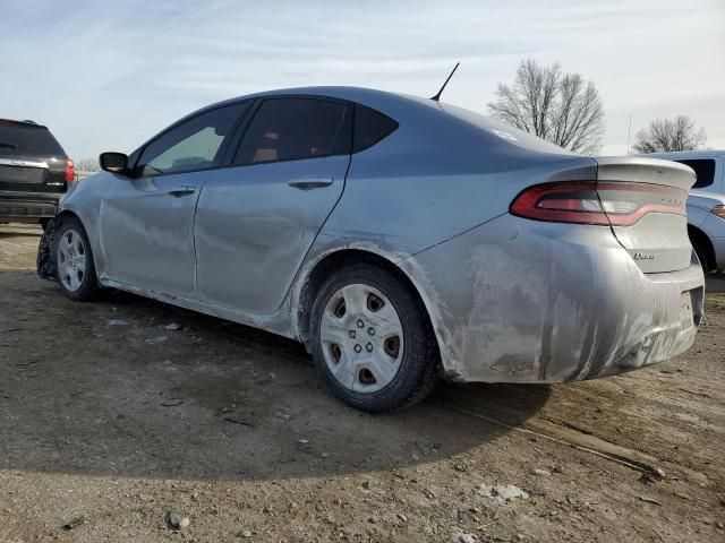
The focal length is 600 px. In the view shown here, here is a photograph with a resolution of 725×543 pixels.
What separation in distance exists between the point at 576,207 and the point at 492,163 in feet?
1.27

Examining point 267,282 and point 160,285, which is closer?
point 267,282

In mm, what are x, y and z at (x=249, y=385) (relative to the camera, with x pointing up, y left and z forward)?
(-603, 597, 3189)

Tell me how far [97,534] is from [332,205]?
168 centimetres

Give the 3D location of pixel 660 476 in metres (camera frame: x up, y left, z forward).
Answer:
(-0.82, -1.19, 2.39)

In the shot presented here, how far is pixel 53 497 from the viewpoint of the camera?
2049mm

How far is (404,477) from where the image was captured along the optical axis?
230 centimetres

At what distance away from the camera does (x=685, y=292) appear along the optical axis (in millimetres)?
2707

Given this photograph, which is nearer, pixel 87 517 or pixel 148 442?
pixel 87 517

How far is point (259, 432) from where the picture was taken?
263cm

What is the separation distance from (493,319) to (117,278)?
10.0ft

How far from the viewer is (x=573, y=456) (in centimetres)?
254

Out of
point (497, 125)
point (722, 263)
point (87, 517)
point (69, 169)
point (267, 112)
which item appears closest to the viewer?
point (87, 517)

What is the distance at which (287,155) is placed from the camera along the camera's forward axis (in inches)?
129

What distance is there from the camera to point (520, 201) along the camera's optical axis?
2354mm

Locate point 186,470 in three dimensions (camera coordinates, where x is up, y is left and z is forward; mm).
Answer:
(-752, 666, 2279)

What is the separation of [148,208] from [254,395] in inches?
65.2

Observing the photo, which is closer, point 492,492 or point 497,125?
point 492,492

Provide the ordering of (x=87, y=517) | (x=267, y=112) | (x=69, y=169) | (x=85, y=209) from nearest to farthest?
(x=87, y=517) → (x=267, y=112) → (x=85, y=209) → (x=69, y=169)

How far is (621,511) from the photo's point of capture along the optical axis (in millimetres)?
2129

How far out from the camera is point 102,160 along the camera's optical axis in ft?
14.1

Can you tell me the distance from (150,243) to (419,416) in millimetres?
2208

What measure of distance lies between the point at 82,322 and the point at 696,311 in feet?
12.5
